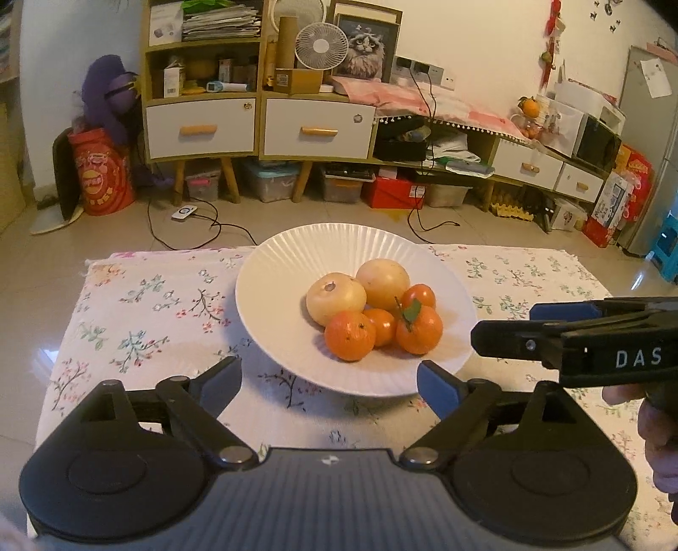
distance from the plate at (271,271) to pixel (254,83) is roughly 84.8 centimeters
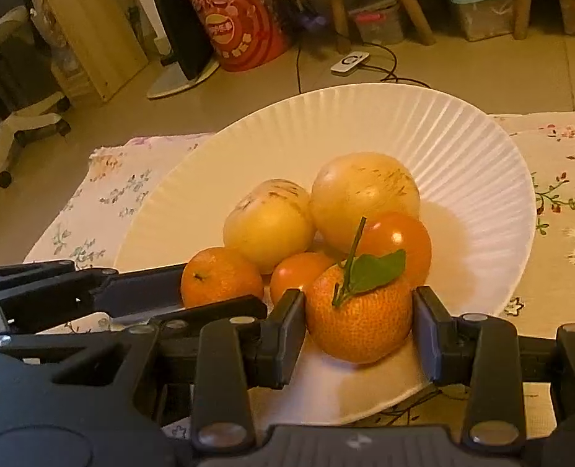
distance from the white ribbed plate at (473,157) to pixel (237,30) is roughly 113.7 centimeters
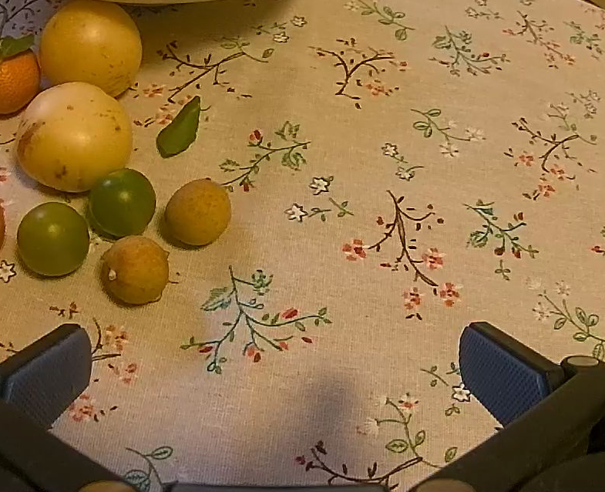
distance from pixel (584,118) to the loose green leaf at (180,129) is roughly 24.2 centimeters
